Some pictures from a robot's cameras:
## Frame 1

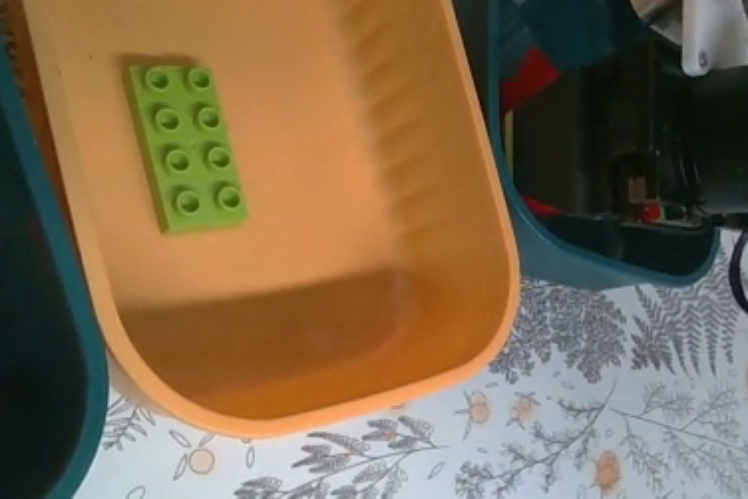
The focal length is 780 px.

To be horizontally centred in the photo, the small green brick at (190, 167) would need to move right.
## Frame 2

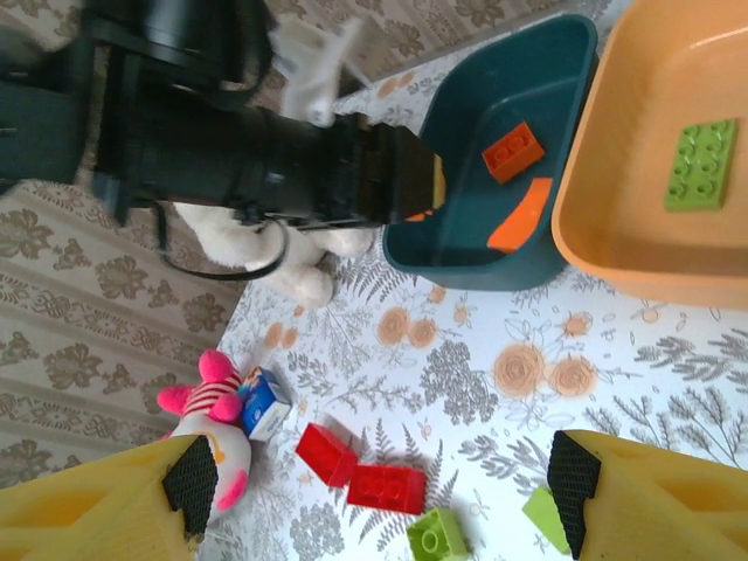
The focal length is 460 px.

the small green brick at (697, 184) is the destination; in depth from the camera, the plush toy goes closer
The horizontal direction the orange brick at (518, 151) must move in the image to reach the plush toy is left.
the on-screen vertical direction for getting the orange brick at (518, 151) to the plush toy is down
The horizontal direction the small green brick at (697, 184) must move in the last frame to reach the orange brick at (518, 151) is left.
